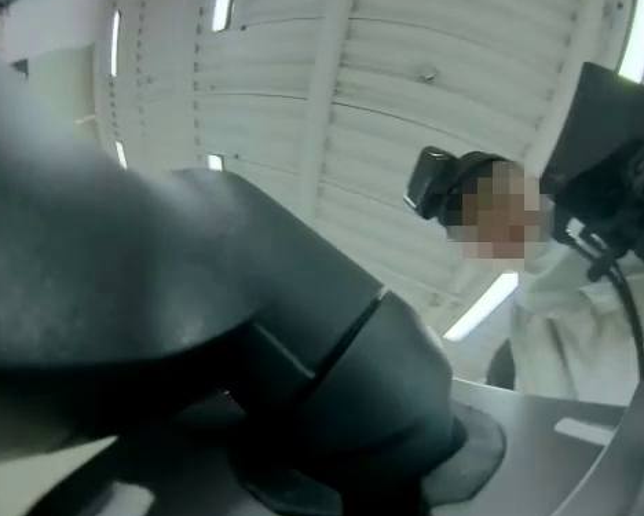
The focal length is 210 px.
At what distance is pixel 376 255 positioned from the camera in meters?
2.136

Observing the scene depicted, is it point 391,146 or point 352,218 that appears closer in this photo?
point 391,146

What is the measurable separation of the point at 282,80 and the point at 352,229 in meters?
1.554

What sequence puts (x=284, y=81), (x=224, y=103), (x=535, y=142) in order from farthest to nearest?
(x=224, y=103)
(x=284, y=81)
(x=535, y=142)

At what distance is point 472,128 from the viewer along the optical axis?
111.1 centimetres

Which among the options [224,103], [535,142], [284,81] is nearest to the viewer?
[535,142]

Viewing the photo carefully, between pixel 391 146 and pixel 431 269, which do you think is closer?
pixel 391 146

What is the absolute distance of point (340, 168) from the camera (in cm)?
181.3

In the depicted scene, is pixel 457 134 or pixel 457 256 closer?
pixel 457 134

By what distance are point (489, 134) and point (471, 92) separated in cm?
32.0

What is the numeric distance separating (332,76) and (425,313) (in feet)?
8.373

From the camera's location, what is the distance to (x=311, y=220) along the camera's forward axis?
224.3 cm

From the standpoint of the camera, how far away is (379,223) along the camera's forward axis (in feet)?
6.333

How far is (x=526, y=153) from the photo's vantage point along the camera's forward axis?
97.1 centimetres

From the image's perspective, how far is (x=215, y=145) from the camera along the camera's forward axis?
2.291 metres

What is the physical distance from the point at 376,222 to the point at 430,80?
1265 mm

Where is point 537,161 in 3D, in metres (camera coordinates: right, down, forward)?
(1.486, -0.729, 0.934)

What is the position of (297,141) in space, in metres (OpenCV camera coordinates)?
(-0.248, -1.087, 1.831)

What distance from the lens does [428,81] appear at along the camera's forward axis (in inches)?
43.00

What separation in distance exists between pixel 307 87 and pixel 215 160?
1134 mm

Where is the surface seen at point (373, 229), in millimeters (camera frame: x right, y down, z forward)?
(501, -289, 1988)

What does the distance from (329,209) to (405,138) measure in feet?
3.272

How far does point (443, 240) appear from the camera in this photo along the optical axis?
168.1 centimetres
